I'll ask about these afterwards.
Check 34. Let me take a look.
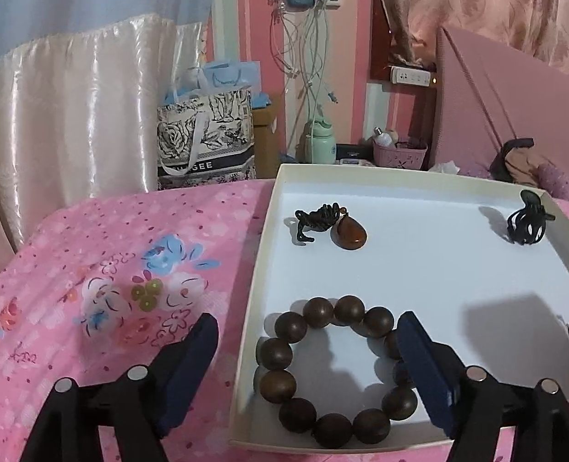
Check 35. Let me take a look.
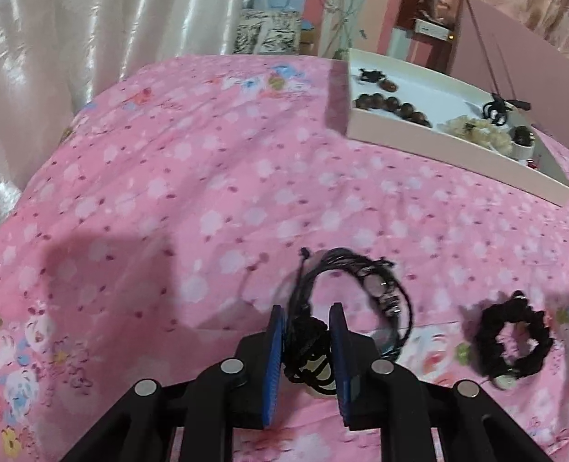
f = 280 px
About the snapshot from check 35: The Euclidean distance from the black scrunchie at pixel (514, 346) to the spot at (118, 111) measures 445 mm.
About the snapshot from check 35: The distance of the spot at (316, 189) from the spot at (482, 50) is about 1191 mm.
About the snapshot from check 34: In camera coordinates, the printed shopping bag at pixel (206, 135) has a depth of 593 mm.
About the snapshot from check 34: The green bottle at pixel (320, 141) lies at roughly 947 mm from the camera.
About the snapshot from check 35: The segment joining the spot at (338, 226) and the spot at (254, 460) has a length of 155 mm.
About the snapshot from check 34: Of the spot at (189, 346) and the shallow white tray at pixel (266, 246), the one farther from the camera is the shallow white tray at pixel (266, 246).
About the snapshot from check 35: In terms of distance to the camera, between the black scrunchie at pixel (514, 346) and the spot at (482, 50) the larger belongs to the spot at (482, 50).
